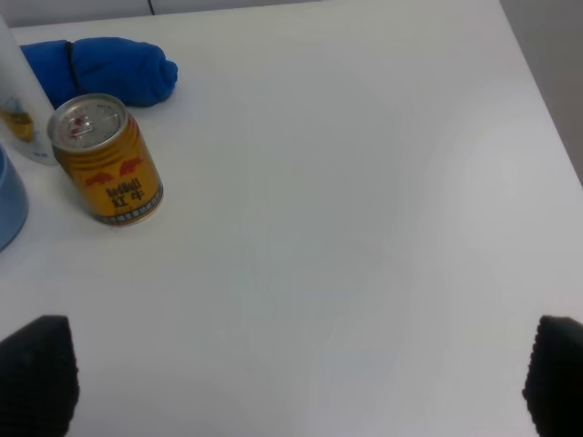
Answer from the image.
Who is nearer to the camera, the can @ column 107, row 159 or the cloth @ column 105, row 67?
can
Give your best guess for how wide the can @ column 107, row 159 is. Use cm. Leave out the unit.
6.3
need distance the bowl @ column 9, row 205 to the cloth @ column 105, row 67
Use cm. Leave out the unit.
15.4
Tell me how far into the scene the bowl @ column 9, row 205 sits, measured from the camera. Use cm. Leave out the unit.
45.1
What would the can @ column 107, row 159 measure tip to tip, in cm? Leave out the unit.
10.8
